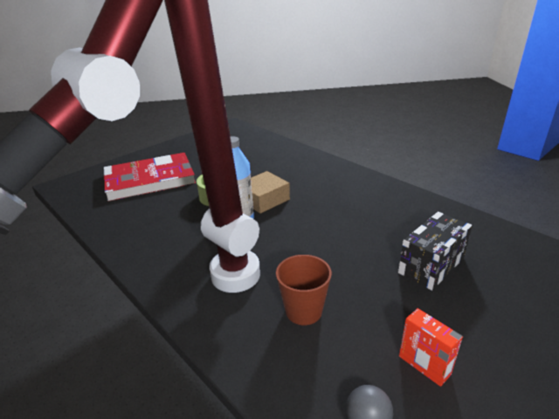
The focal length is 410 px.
Question: What distance separates the cup at (303,278) from the camera? No need to be exact.
Answer: From the lens, the cup at (303,278) is about 69 centimetres away.

Question: So how far away from us is the book at (148,176) in this picture? No need to be exact.
Answer: The z-distance from the camera to the book at (148,176) is 106 centimetres.

Question: Which one's further back, the surface at (207,173) or the box at (268,191)?
Answer: Of the surface at (207,173) and the box at (268,191), the camera is farther from the box at (268,191).

